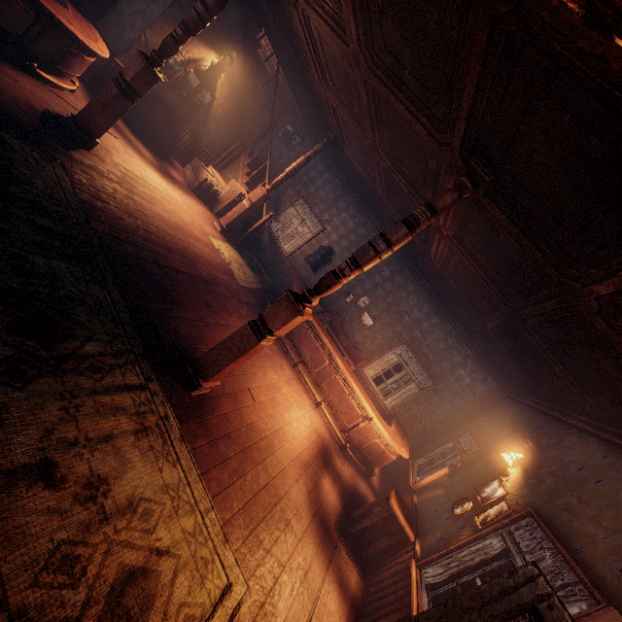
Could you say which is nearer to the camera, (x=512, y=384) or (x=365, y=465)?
(x=365, y=465)

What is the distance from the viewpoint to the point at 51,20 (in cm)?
446

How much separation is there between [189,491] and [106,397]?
110 centimetres

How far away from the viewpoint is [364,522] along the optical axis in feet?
15.5

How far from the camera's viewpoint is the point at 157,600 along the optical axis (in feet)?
6.83

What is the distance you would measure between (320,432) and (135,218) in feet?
16.6

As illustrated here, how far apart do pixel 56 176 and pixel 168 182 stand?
386cm

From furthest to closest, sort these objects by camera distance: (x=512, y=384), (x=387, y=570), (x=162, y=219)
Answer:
(x=512, y=384)
(x=162, y=219)
(x=387, y=570)

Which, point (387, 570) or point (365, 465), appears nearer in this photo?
point (387, 570)

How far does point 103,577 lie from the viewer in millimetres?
1905

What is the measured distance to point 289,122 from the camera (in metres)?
11.4

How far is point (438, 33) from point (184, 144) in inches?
329

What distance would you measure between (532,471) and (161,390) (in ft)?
16.9

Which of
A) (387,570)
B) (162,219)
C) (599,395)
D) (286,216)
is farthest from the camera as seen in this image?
(286,216)

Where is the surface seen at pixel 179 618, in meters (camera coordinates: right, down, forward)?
(-0.90, 2.10, 2.12)

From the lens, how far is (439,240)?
574cm

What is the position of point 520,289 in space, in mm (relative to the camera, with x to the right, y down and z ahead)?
(2723, -284, 4043)

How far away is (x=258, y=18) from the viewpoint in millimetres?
7152

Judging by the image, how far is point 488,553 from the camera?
348 cm

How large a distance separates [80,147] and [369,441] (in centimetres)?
739

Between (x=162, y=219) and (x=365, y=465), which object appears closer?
(x=162, y=219)

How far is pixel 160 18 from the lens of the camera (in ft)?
21.0

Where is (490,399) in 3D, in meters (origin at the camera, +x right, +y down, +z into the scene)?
(4.86, 2.41, 8.43)
